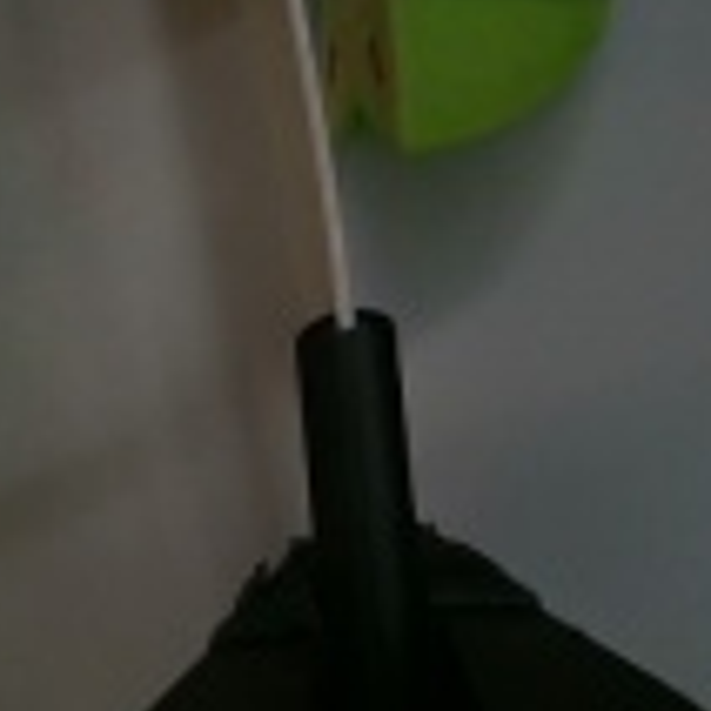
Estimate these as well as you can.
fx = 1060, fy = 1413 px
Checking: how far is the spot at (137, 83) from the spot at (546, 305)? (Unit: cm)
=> roughly 7.3 cm
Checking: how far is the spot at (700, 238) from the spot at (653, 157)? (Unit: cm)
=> roughly 1.3 cm
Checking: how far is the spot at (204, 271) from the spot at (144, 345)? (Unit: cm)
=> roughly 1.3 cm
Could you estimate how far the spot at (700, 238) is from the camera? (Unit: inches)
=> Roughly 7.1 in from the viewpoint.
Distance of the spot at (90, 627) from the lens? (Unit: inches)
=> The camera is 6.6 in from the spot at (90, 627).
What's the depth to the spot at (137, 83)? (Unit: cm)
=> Approximately 17.4 cm.
